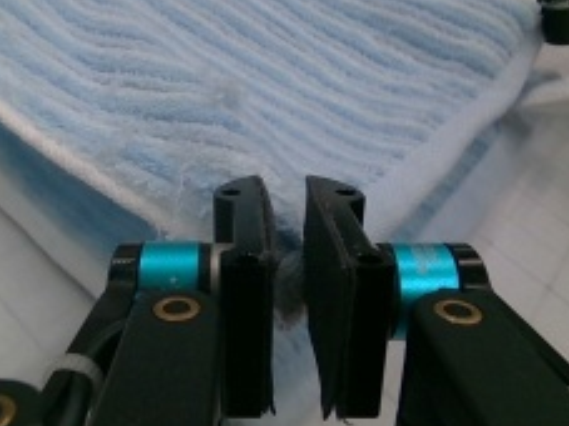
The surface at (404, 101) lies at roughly 22.6 cm from the camera.
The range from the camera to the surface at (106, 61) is 18.9 cm.
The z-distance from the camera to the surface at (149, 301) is 7.0 cm.
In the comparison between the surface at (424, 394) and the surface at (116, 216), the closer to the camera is the surface at (424, 394).
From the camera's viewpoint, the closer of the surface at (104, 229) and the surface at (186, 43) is the surface at (104, 229).
